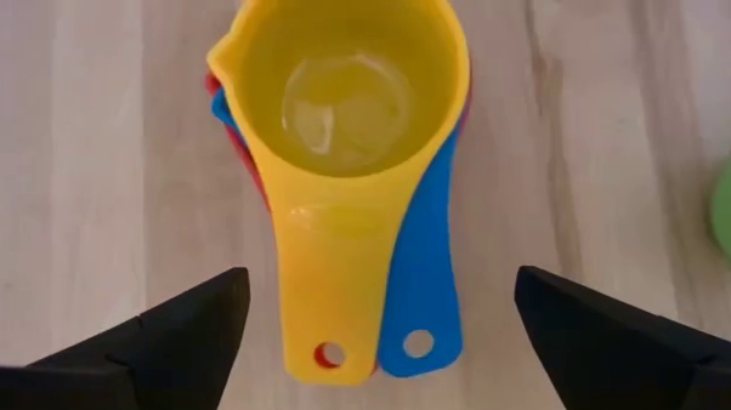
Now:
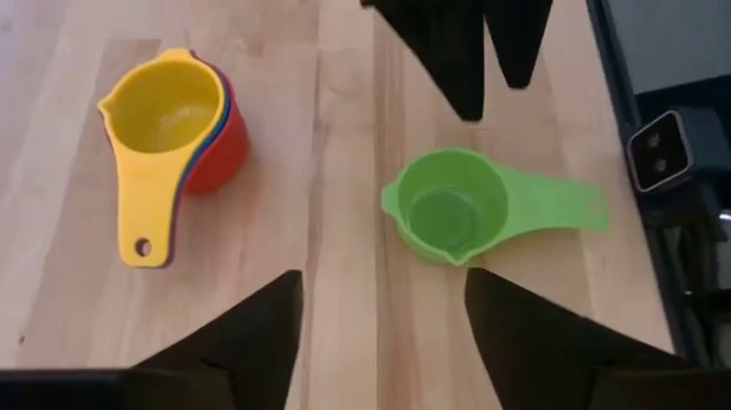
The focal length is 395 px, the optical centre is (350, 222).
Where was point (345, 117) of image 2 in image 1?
[583, 43]
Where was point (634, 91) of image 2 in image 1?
out of view
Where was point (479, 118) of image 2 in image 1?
moved
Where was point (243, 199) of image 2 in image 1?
hidden
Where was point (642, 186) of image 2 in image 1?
out of view
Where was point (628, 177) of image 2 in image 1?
out of view
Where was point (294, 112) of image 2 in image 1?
[494, 41]
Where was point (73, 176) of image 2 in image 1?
[150, 186]
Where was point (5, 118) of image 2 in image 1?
[10, 94]
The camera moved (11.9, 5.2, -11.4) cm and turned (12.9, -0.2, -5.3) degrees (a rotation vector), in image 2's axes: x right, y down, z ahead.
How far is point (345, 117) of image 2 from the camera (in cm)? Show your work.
Match in image 1: (583, 43)
Lens distortion: small
Corrected for the turn = (583, 43) rotated by (-12.9, 0.2, 5.3) degrees = (580, 162)
Parallax in x = 580 - 345 = 235 px
Pixels from centre = 580 - 350 = 230 px
Depth = (focal length · move right - pixels from centre · move ahead) / parallax = (395 · 11.9 - 230 · (-11.4)) / 235 = (4700.5 - (-2622)) / 235 = 7322.5 / 235 = 31.2 cm
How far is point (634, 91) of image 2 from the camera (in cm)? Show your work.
Match in image 1: out of view, so can't triangulate
Estimated depth ≈ 30.8 cm
